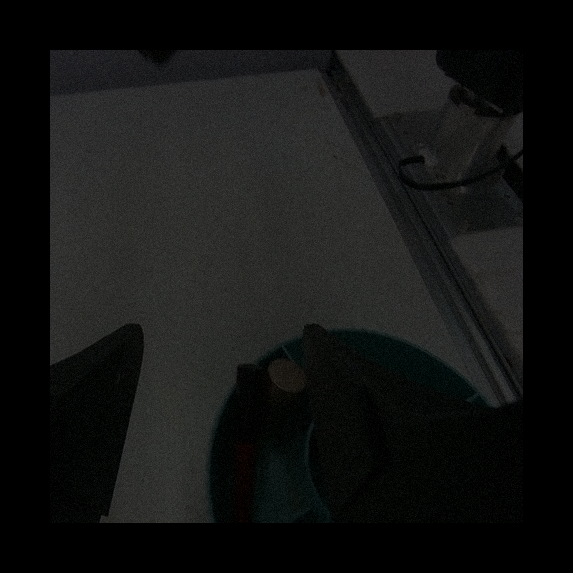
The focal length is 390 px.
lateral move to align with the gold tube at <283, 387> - Right 1.1 inches.
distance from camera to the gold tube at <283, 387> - 7.4 inches.
